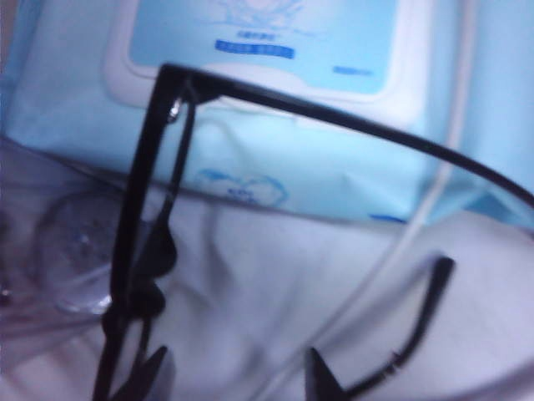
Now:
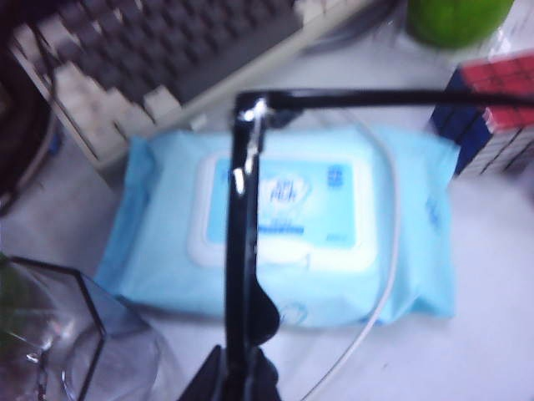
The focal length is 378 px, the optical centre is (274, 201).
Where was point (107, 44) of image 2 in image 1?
out of view
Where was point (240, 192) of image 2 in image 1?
moved
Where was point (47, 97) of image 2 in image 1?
out of view
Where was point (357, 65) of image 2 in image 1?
out of view
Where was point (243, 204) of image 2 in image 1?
moved
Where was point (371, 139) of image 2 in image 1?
out of view
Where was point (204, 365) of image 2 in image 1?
on the gripper
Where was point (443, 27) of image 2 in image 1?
out of view
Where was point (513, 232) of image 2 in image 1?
out of view
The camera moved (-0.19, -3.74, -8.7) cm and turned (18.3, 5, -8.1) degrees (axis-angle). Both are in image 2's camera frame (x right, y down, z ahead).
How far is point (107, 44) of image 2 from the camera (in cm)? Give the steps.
In image 1: out of view, so can't triangulate
Depth ≈ 29.6 cm
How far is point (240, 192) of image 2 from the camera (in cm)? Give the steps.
In image 1: it moved, so can't triangulate
Depth ≈ 7.5 cm
